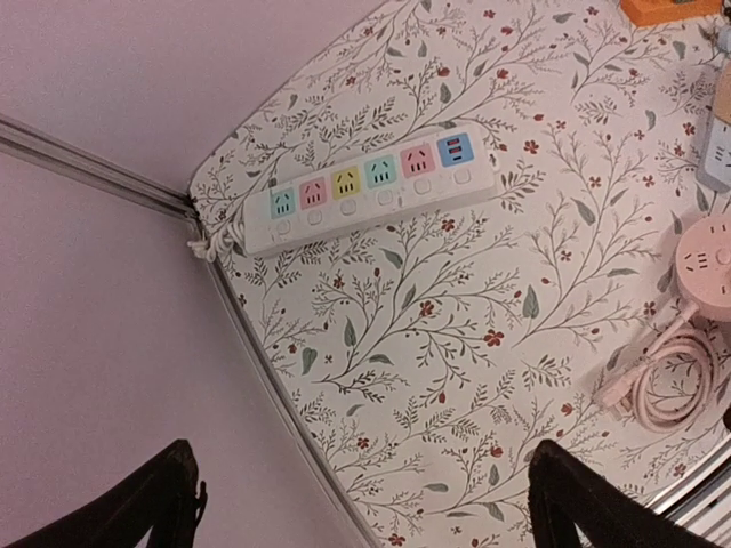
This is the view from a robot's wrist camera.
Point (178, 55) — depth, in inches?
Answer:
Close to 15.9 in.
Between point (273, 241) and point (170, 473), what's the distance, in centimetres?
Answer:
38.4 cm
